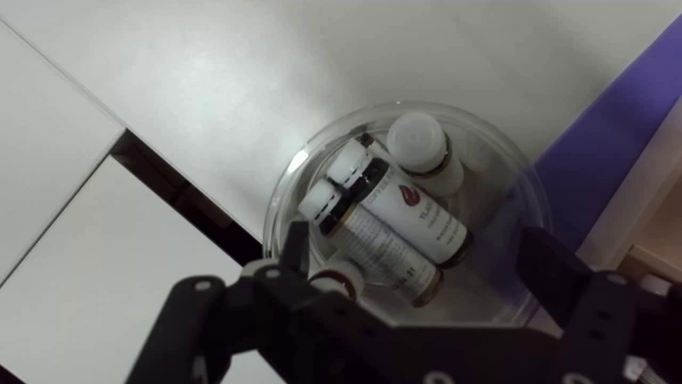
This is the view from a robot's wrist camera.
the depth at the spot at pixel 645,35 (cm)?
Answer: About 21.5 cm.
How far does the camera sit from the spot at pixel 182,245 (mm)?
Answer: About 241 mm.
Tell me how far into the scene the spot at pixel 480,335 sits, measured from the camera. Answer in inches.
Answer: About 3.7 in.
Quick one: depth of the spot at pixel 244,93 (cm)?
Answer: About 22.5 cm.
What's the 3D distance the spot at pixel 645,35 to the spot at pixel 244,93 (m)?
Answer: About 0.225 m.
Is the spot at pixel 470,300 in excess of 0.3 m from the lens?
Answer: No.
